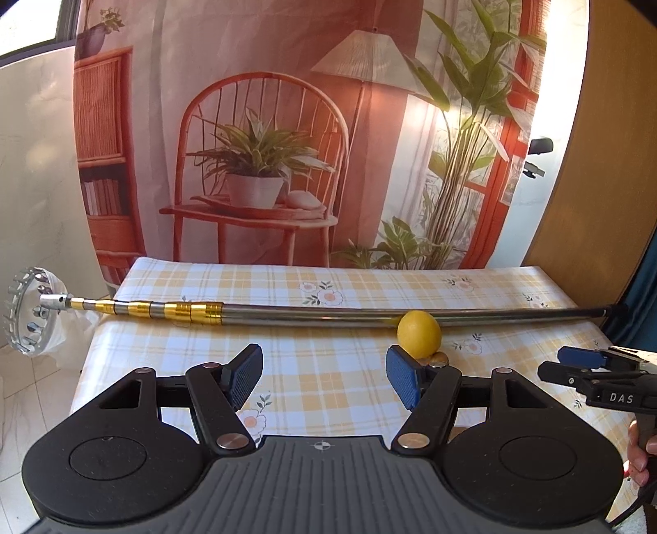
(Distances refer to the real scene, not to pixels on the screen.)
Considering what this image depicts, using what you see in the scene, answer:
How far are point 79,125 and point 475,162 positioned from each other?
1.05 meters

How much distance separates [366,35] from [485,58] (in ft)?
1.00

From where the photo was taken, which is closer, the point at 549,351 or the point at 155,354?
the point at 155,354

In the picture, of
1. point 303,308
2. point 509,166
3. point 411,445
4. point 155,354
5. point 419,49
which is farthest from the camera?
point 509,166

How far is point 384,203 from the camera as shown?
0.77 metres

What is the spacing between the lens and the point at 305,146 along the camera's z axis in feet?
2.18

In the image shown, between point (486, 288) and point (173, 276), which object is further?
point (486, 288)

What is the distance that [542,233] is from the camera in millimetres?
648

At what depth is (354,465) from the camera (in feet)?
0.18

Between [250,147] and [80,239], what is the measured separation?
0.69m

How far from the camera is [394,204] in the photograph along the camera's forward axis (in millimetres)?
770

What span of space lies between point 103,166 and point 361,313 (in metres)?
0.74

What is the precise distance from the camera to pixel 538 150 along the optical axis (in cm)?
77.1

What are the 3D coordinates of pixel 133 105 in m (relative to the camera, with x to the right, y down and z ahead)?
(-0.450, -0.410, 0.544)

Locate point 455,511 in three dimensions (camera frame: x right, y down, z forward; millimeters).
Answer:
(23, 40, 37)

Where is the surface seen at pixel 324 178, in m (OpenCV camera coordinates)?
(0.004, -0.239, 0.720)

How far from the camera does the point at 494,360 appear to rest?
0.39 meters

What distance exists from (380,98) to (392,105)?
33 mm

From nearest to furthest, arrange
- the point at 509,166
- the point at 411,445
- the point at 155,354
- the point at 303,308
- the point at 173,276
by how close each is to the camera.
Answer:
the point at 411,445
the point at 155,354
the point at 303,308
the point at 173,276
the point at 509,166

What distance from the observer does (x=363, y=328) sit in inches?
16.33

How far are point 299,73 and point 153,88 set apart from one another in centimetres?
34.0

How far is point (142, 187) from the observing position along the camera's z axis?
671mm

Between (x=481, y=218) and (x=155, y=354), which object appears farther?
(x=481, y=218)
